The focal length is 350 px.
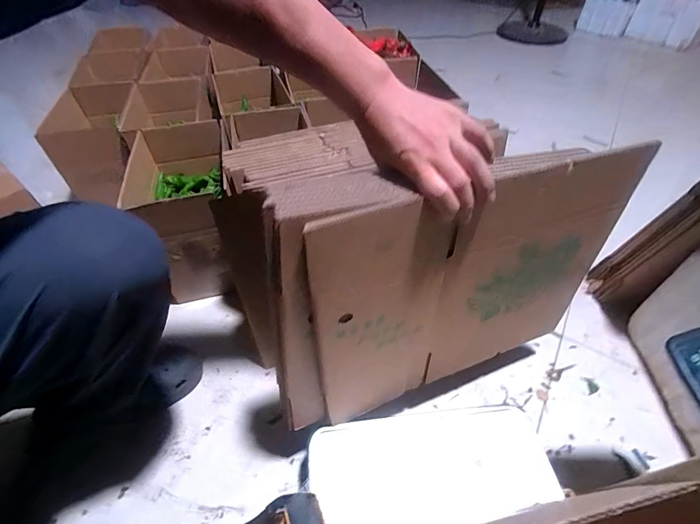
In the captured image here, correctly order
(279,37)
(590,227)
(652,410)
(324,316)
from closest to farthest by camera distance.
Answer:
(279,37) < (324,316) < (590,227) < (652,410)

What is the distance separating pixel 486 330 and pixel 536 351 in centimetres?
24.8

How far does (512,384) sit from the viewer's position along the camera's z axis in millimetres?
660

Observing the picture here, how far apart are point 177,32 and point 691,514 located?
1.516 m

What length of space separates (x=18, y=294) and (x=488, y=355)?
23.88 inches

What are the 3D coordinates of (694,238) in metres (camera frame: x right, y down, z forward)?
(0.584, -0.040, 0.598)

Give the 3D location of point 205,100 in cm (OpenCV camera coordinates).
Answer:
(-40.6, -45.4, 99.0)

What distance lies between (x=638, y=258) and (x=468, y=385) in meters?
0.430

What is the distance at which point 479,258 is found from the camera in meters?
0.416

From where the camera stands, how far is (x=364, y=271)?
0.351 meters

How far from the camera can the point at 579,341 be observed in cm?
72.5

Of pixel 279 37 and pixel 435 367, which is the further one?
pixel 435 367

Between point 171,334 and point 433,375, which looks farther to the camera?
point 171,334

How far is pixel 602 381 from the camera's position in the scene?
0.663 meters

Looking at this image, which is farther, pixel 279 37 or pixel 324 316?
pixel 324 316

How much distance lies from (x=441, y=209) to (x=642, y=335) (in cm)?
63.2

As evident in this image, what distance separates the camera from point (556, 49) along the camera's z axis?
6.128ft

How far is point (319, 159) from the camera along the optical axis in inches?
21.61

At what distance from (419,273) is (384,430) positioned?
276 millimetres

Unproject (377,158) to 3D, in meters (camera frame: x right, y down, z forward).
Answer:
(0.028, -0.108, 0.366)

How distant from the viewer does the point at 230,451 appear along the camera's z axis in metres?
0.585

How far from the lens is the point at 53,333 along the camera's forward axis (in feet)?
1.050

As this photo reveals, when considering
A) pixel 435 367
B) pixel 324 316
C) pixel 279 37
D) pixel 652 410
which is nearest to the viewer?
pixel 279 37
